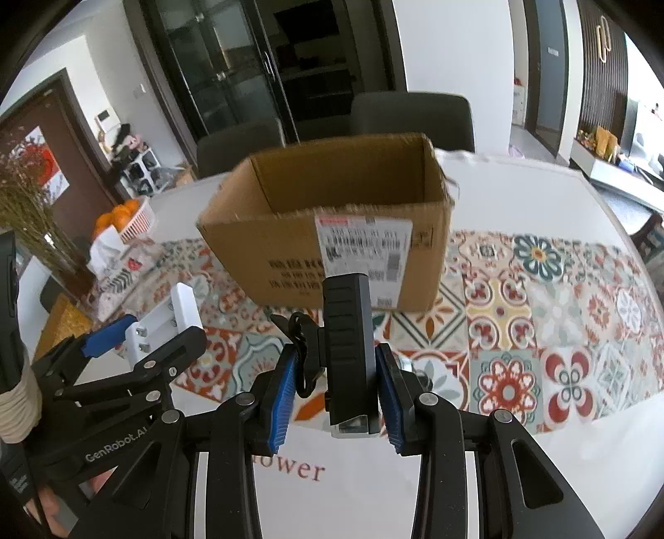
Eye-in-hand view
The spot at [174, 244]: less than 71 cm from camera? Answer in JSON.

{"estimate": true}

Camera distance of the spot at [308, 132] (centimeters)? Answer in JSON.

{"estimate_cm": 263.6}

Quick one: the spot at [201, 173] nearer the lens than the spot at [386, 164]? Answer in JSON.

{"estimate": false}

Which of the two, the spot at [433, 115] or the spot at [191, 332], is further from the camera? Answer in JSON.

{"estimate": "spot at [433, 115]"}

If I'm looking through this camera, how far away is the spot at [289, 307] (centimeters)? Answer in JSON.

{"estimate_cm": 32.7}

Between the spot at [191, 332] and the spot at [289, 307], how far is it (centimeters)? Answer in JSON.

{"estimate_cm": 19.8}

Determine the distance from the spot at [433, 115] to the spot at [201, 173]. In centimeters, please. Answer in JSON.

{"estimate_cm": 78.7}

